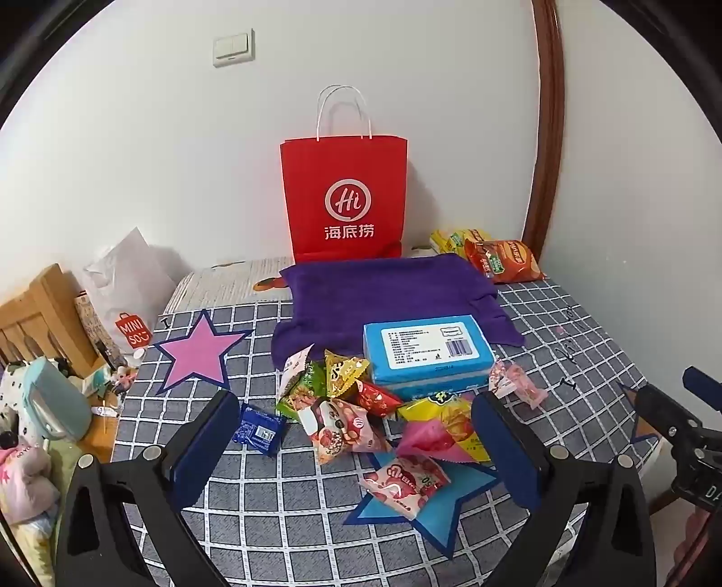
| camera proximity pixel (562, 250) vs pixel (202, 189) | pixel (202, 189) |
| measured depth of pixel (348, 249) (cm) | 54.6 |
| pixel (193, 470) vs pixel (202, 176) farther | pixel (202, 176) |
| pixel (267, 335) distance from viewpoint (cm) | 42.6 |
